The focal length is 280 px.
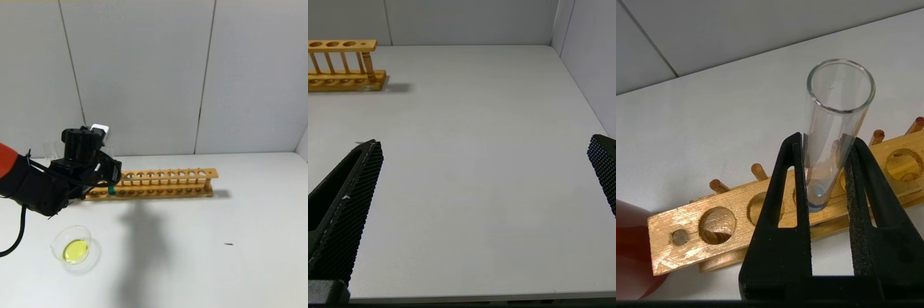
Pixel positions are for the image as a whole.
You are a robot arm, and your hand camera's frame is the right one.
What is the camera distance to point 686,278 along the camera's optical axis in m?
0.242

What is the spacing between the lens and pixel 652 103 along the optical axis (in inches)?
12.69

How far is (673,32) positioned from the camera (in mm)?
285

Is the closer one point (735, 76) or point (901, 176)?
point (901, 176)

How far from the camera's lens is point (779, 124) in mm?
282

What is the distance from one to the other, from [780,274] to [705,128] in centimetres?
24.4

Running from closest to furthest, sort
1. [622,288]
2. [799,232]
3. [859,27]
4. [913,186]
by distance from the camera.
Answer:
[799,232]
[913,186]
[622,288]
[859,27]

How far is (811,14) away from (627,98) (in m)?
0.229

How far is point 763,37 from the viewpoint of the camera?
1.030 feet

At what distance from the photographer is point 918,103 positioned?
0.863 ft

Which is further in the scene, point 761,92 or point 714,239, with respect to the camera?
point 761,92

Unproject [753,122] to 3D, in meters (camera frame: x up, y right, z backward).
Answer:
(0.032, -0.016, -0.289)

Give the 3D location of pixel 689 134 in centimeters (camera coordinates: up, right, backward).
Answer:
(2.0, -8.3, -29.7)

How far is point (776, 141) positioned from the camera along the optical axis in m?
0.275

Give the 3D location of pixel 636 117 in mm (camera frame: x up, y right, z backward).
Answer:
(40, -145, -319)

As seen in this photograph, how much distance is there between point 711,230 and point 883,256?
12.0 cm

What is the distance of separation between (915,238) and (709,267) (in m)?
0.188

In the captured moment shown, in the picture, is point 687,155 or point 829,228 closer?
point 829,228

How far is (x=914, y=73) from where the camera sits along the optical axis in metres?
0.277

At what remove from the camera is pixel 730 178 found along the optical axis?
269mm

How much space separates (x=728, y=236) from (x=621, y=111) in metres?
0.233

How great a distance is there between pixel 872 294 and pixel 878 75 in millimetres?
270

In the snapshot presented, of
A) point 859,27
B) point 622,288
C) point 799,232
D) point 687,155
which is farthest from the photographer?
point 859,27
